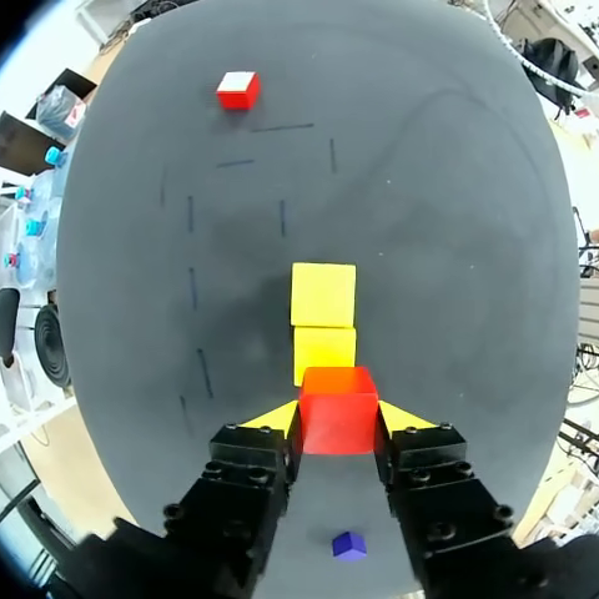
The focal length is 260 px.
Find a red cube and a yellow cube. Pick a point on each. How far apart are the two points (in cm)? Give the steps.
Red cube: pixel (338, 402), depth: about 9.7 cm
Yellow cube: pixel (323, 287), depth: about 12.5 cm
Difference across the image: about 4.6 cm
Depth difference = 12.5 - 9.7 = 2.8 cm
Total distance = sqrt(difference across the image^2 + depth difference^2) = sqrt(4.6^2 + 2.8^2) = 5.4 cm
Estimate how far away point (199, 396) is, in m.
0.21
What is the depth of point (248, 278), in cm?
20.7
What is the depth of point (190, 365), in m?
0.21
